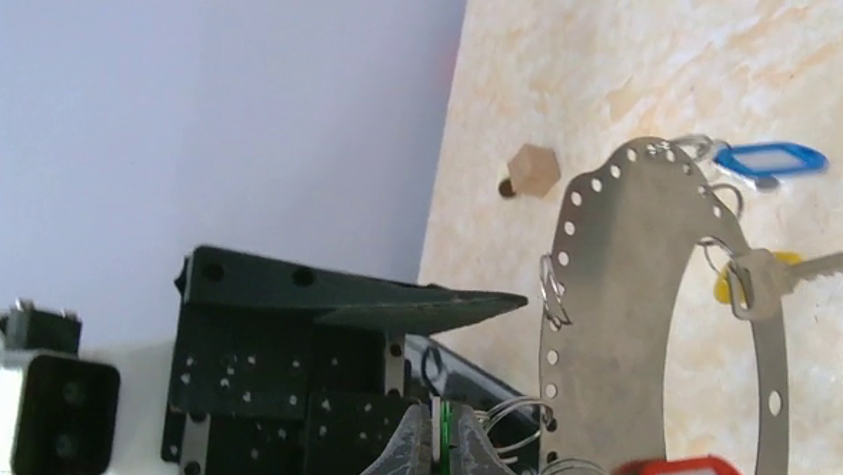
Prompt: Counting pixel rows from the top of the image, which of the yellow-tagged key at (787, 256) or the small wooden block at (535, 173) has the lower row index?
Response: the small wooden block

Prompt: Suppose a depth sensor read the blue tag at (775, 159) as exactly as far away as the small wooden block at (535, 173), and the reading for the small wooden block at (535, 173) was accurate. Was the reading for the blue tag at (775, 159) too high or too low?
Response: too high

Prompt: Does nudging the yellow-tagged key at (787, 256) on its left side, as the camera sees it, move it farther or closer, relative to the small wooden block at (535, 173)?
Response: farther

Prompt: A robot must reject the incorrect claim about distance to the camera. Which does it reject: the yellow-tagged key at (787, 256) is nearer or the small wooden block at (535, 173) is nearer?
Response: the small wooden block is nearer

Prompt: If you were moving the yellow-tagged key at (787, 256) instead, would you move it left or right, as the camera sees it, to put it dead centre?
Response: left

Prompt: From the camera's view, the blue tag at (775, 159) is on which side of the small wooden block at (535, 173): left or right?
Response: right

